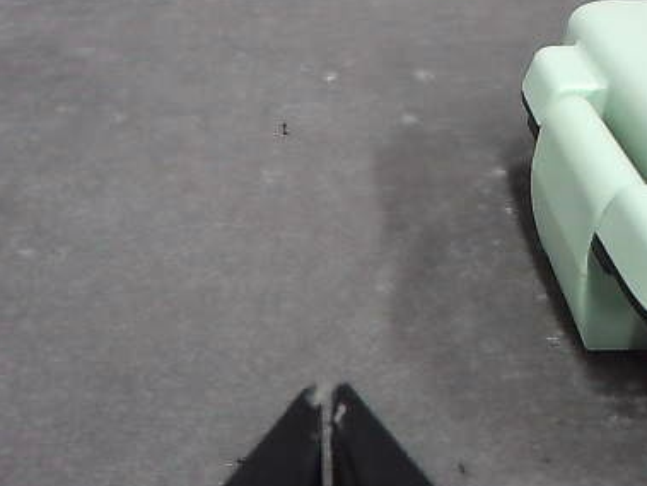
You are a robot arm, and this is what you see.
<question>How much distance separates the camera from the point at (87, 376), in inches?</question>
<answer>around 11.4 in</answer>
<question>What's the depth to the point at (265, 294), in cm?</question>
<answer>around 32.8 cm</answer>
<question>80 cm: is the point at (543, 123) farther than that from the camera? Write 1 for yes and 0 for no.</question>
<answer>0</answer>
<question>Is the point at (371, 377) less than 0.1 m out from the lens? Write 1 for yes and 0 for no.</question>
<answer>0</answer>
